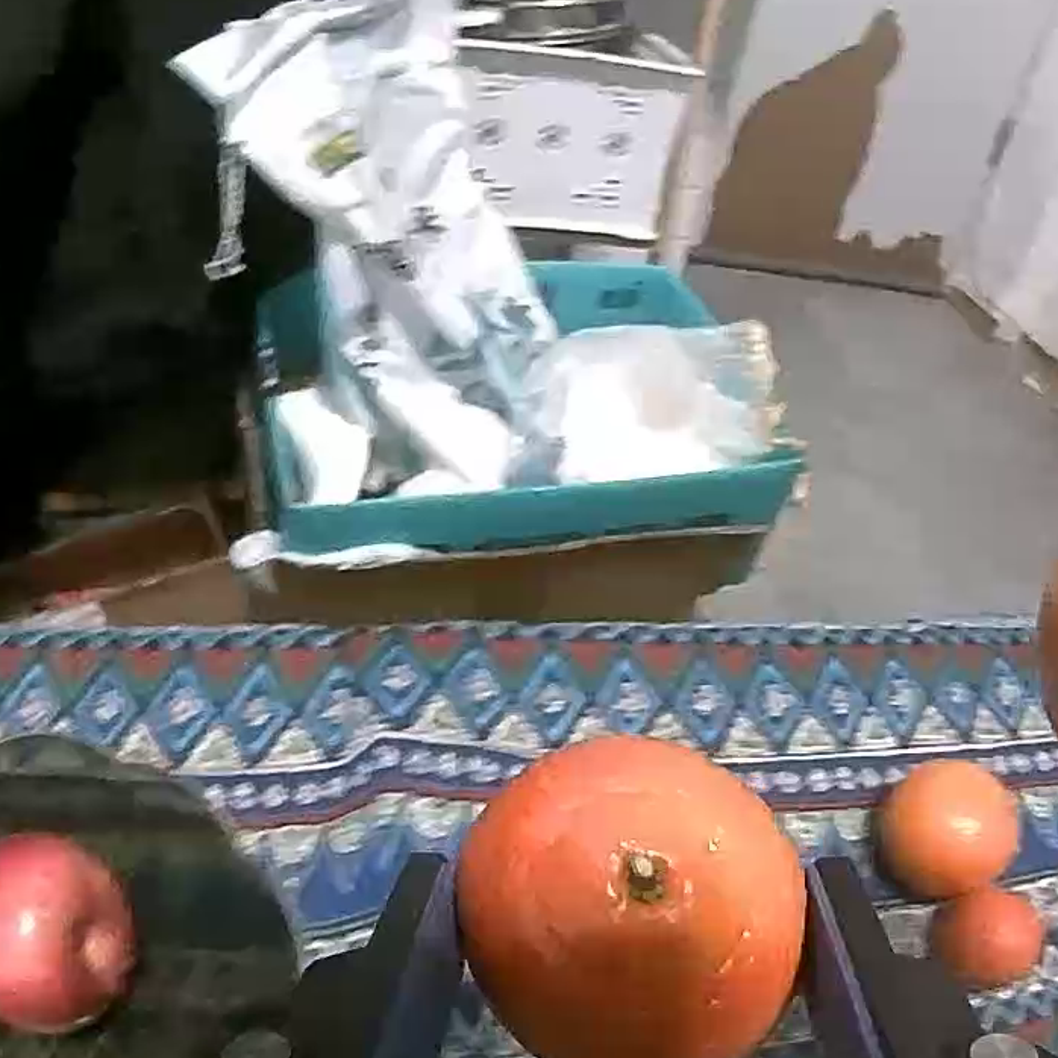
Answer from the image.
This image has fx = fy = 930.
Told to pick the object farther left in the photo, which should the robot choose: the smaller orange at 945,820 or the larger orange at 625,882?
Answer: the larger orange
From the camera's view, is it untrue that the larger orange at 625,882 is not to the left of the smaller orange at 945,820?
Answer: yes
In a depth map coloured red for near and blue for far, would the larger orange at 625,882 be bluer than the smaller orange at 945,820?
Answer: no
Towing the larger orange at 625,882 and the smaller orange at 945,820 away from the lens together, is the smaller orange at 945,820 the trailing one?
Answer: no
